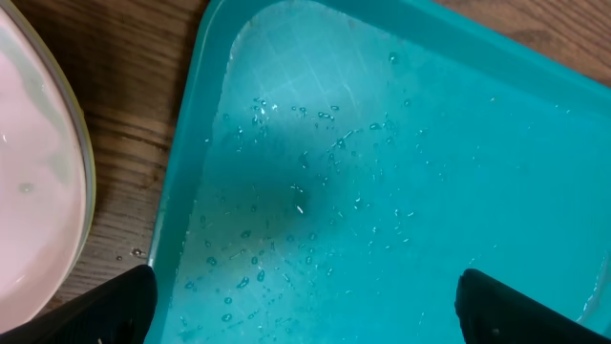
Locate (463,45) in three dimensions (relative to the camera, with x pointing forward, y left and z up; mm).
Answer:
(162, -82, 67)

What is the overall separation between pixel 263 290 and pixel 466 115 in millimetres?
159

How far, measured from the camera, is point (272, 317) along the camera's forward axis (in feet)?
0.623

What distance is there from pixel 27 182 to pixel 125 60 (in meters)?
0.065

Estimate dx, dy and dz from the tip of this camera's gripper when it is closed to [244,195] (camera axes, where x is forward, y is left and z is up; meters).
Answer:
(0.068, 0.032, 0.022)

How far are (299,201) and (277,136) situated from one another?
38mm

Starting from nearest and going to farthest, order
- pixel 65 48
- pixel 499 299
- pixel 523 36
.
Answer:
1. pixel 499 299
2. pixel 65 48
3. pixel 523 36

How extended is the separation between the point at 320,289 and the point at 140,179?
120 millimetres

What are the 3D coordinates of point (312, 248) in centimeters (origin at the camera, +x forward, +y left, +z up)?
(18.3, -0.3, -4.5)

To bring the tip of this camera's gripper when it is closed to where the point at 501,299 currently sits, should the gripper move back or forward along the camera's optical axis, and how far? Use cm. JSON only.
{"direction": "back", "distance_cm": 2.0}

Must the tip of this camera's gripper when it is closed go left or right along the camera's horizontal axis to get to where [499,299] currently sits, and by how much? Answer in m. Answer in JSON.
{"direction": "right", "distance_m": 0.048}

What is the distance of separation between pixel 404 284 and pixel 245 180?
0.130m

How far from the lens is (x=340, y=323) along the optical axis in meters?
0.204

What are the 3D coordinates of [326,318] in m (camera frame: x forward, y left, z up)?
(0.200, -0.012, -0.094)

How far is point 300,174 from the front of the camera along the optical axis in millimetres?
168

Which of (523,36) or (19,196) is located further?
(523,36)

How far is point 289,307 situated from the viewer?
0.625ft

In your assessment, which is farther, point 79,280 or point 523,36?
point 523,36

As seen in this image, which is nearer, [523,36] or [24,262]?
[24,262]

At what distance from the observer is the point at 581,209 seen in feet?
0.762

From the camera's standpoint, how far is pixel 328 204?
0.581ft

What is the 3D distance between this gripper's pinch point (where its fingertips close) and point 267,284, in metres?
0.095

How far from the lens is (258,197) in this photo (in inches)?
6.51

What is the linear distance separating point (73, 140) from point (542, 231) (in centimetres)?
29.0

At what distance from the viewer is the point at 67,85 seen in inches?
4.31

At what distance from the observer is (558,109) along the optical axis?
0.651ft

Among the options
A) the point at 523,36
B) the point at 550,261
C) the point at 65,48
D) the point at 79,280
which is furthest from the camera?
the point at 550,261
